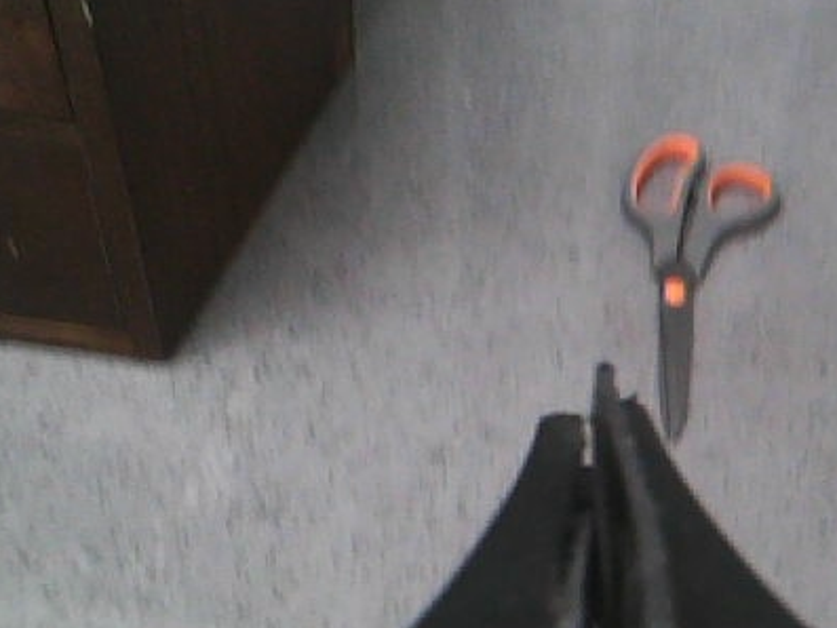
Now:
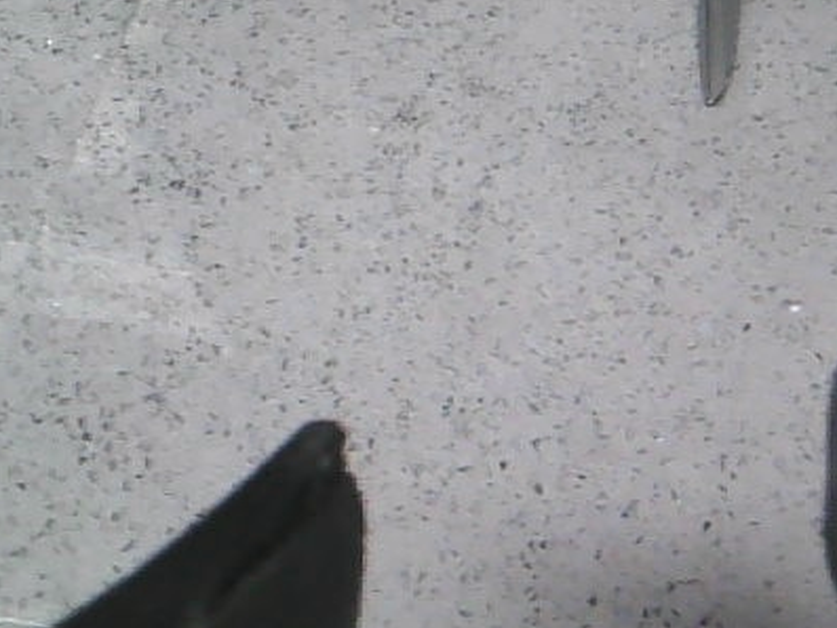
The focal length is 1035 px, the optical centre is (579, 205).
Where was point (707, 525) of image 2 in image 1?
out of view
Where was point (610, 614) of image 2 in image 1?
out of view
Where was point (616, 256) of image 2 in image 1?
hidden
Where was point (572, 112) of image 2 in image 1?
hidden
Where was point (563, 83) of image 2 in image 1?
hidden
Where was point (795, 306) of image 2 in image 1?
hidden
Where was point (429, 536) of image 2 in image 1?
out of view
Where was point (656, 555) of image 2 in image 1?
out of view
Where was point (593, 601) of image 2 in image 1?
out of view
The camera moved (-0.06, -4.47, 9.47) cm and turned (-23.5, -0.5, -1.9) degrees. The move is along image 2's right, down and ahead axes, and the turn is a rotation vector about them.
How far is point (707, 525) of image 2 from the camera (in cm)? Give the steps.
In image 1: out of view, so can't triangulate
Depth ~ 25.1 cm
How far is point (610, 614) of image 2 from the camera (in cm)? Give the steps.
In image 1: out of view, so can't triangulate
Depth ~ 23.9 cm
